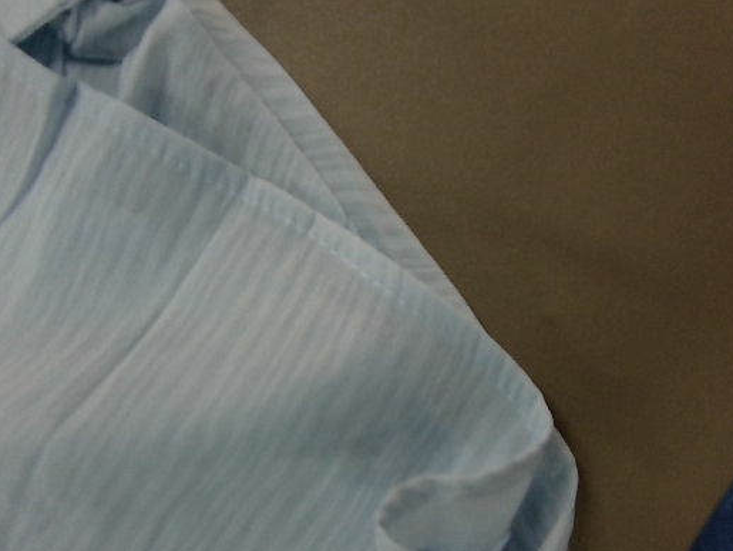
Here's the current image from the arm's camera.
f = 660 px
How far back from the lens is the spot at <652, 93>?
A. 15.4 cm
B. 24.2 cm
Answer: A. 15.4 cm
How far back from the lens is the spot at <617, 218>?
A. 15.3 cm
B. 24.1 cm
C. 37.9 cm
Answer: A. 15.3 cm
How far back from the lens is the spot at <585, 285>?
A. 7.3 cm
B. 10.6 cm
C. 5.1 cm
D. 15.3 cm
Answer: D. 15.3 cm
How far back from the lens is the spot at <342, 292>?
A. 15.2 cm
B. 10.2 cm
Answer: A. 15.2 cm
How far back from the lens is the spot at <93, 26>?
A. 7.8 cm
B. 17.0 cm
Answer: B. 17.0 cm
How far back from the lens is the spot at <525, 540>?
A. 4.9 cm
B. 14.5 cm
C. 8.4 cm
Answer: B. 14.5 cm
